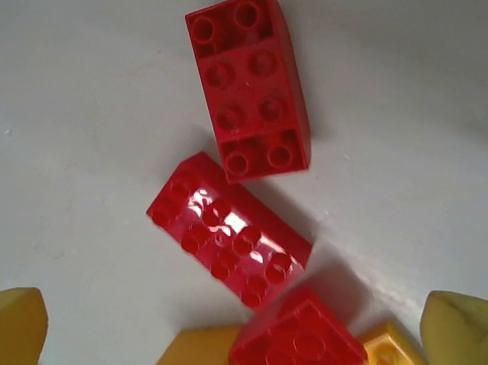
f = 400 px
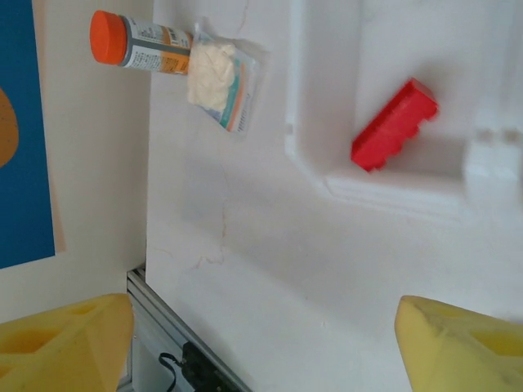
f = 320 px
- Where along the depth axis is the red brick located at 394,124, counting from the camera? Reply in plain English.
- The distance between the camera and the red brick located at 394,124 comes out to 21.1 cm.
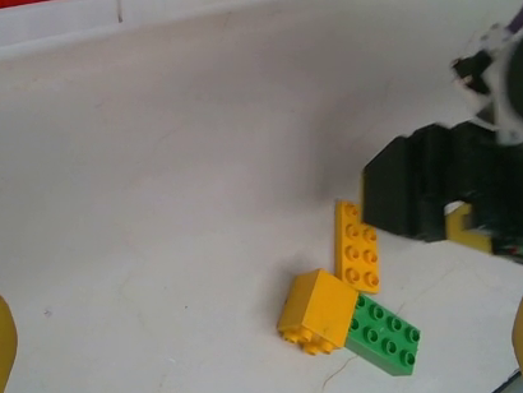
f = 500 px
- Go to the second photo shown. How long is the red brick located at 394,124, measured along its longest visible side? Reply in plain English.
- The longest side of the red brick located at 394,124 is approximately 6.4 cm.
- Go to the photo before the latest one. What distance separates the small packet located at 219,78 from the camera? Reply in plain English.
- The picture puts the small packet located at 219,78 at a depth of 36.3 cm.
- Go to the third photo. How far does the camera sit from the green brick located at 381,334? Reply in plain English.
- Seen from the camera, the green brick located at 381,334 lies at a depth of 33.1 cm.
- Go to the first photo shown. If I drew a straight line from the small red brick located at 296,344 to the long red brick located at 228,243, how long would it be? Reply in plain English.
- The long red brick located at 228,243 lies at a distance from the small red brick located at 296,344 of about 4.8 cm.
